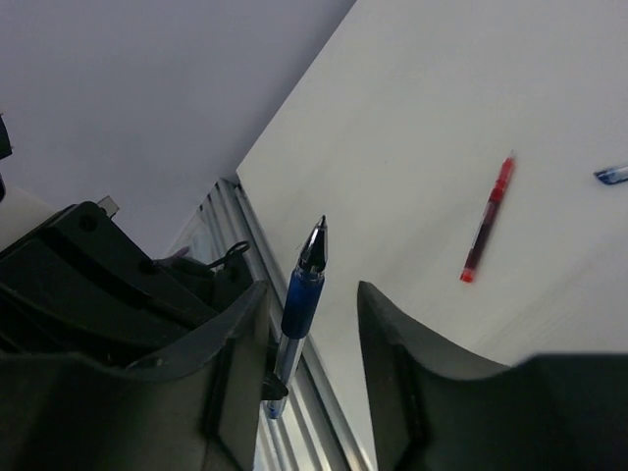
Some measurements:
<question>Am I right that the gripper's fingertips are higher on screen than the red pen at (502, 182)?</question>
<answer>No.</answer>
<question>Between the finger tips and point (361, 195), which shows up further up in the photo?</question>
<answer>Point (361, 195).</answer>
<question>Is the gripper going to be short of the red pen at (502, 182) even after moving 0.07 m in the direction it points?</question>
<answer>Yes.</answer>
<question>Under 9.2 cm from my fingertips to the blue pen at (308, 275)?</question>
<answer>Yes.</answer>
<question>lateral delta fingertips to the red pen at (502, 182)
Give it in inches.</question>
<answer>6.4 in to the right.</answer>
